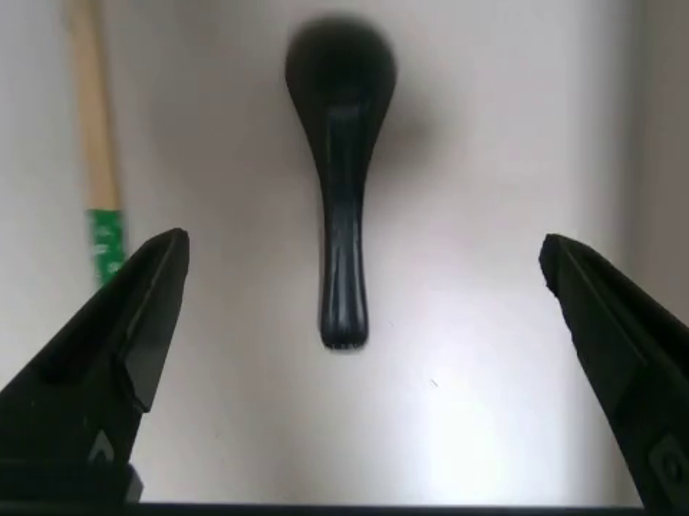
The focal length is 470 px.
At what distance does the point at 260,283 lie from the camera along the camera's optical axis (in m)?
0.211

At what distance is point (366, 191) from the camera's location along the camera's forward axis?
202 mm

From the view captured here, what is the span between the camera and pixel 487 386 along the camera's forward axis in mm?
225

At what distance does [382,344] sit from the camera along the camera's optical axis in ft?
0.718

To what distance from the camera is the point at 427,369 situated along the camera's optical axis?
222 millimetres

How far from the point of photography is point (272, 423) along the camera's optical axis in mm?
224

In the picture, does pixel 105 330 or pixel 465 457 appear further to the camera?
pixel 465 457

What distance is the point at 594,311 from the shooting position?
3.94 inches

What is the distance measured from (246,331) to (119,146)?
0.319ft

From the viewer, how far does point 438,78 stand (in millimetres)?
197

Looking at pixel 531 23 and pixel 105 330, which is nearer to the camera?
pixel 105 330

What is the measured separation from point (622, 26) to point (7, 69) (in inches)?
9.87

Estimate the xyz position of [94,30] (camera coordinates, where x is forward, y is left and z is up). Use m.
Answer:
(0.186, 0.101, 0.092)

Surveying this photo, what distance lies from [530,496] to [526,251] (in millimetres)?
124

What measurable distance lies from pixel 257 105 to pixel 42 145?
0.303 feet

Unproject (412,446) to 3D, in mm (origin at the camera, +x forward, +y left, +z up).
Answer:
(229, -33, -92)

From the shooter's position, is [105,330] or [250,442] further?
[250,442]

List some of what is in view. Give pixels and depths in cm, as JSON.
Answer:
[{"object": "black spoon", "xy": [339, 187], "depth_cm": 18.9}]
